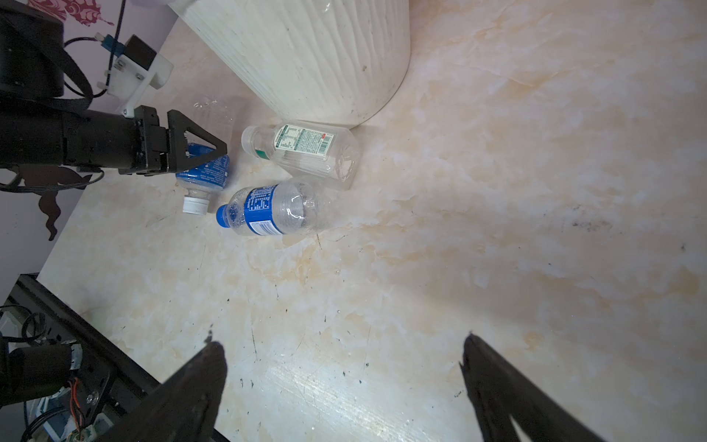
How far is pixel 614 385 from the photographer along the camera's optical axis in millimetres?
180

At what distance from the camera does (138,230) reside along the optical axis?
42.7 cm

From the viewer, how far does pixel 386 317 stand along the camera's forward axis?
0.247 m

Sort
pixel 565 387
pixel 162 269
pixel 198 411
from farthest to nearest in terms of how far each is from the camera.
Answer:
pixel 162 269 → pixel 565 387 → pixel 198 411

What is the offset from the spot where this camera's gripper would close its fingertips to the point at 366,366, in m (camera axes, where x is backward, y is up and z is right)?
(-0.146, -0.092, 0.024)

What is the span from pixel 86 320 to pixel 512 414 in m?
0.586

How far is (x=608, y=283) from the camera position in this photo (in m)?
0.198

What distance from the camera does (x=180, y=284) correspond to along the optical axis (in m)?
0.357

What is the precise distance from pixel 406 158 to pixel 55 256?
0.699 meters

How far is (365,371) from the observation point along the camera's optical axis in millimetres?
239

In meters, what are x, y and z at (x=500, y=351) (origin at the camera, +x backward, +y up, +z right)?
(-0.208, -0.112, 0.133)

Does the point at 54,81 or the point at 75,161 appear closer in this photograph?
the point at 54,81

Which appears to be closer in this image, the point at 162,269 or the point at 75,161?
the point at 75,161

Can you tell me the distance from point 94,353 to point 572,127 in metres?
0.657

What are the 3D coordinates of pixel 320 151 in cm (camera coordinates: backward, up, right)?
(-26.5, 5.8, -2.4)

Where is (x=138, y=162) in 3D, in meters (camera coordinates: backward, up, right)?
(-0.281, 0.050, -0.233)

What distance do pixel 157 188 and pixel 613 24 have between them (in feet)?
2.169

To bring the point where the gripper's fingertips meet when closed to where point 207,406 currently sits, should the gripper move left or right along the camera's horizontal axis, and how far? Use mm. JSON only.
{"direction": "left", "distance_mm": 45}

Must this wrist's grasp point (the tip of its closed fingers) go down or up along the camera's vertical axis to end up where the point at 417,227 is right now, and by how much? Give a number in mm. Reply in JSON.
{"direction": "up", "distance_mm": 34}

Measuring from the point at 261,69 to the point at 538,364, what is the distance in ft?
1.125

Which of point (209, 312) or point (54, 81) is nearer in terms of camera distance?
point (54, 81)

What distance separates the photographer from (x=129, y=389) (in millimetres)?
329

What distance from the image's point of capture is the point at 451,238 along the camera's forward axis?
9.79 inches

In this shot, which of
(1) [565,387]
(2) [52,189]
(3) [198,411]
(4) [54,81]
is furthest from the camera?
(2) [52,189]

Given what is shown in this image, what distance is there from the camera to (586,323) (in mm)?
195

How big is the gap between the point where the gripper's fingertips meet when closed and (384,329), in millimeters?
167

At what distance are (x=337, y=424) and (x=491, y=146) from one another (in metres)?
0.303
